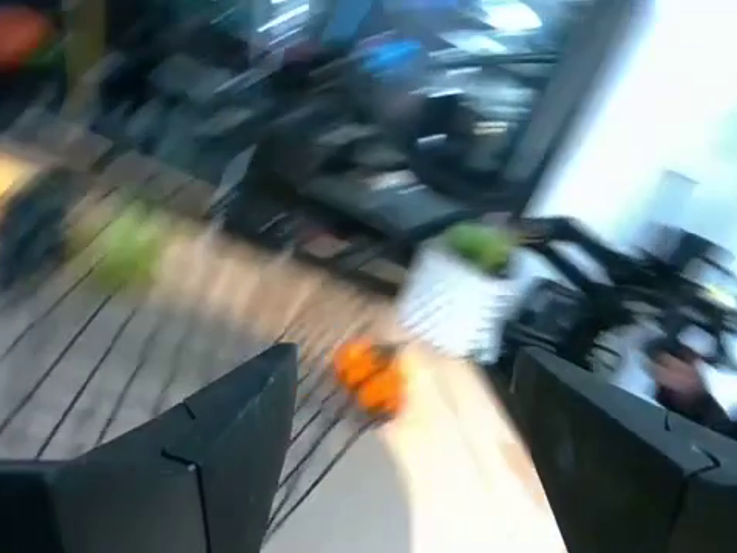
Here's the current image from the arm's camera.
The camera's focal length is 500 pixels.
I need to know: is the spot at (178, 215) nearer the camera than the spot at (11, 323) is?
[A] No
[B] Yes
[A]
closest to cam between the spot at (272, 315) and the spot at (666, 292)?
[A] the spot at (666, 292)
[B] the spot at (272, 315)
[B]
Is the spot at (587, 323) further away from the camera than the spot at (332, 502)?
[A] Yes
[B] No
[A]
